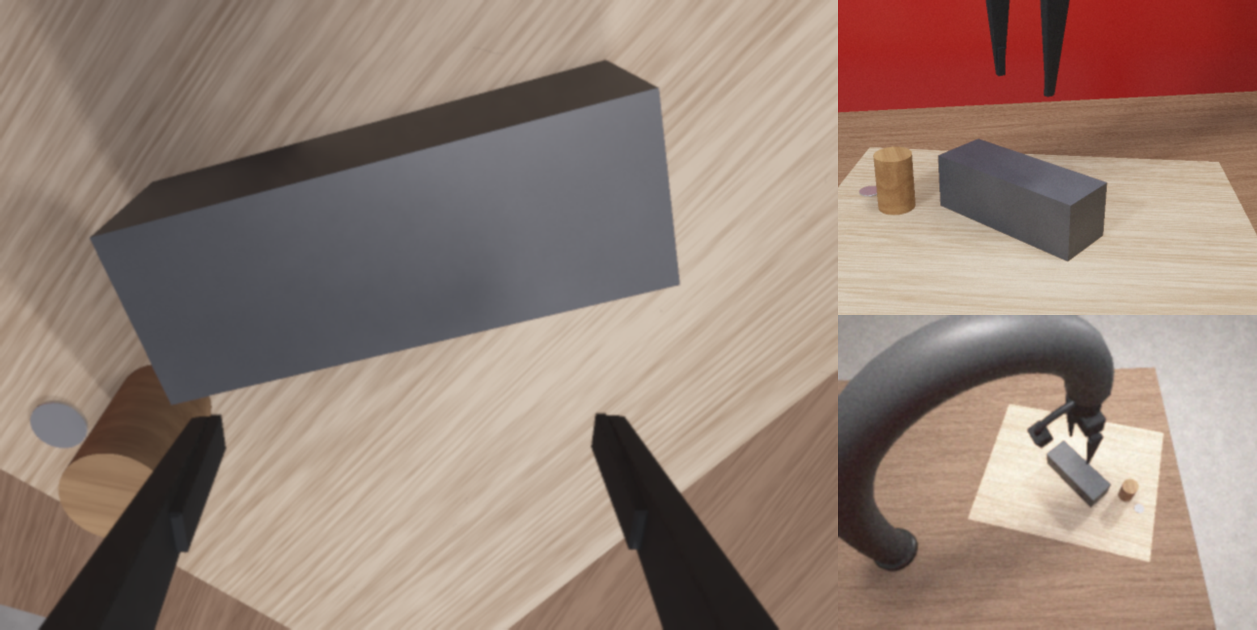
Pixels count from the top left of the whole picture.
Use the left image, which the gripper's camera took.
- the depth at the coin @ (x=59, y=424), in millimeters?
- 281 millimeters
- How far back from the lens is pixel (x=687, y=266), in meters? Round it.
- 0.26 meters
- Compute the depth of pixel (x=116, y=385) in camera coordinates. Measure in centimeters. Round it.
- 28 centimeters
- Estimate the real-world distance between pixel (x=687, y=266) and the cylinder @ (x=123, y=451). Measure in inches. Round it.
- 8 inches
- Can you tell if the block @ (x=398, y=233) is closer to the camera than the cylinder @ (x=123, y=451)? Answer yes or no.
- Yes
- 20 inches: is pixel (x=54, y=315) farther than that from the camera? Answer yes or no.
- No
